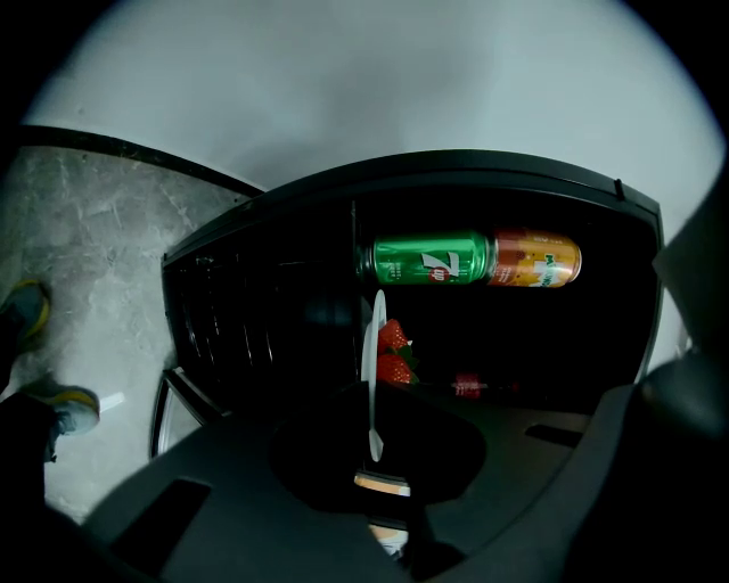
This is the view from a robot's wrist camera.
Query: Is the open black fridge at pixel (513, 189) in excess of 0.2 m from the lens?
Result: nope
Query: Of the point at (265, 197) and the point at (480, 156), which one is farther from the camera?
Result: The point at (265, 197) is the farther one.
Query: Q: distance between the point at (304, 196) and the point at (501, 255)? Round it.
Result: It comes to 0.19 m.
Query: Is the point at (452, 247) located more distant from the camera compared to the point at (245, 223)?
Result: nope
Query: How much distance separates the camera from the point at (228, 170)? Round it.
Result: Maybe 0.45 m.
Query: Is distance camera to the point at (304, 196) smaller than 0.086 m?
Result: nope
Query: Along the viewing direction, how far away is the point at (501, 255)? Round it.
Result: Maybe 0.13 m.
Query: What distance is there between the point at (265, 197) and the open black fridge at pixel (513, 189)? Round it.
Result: Estimated: 0.23 m.
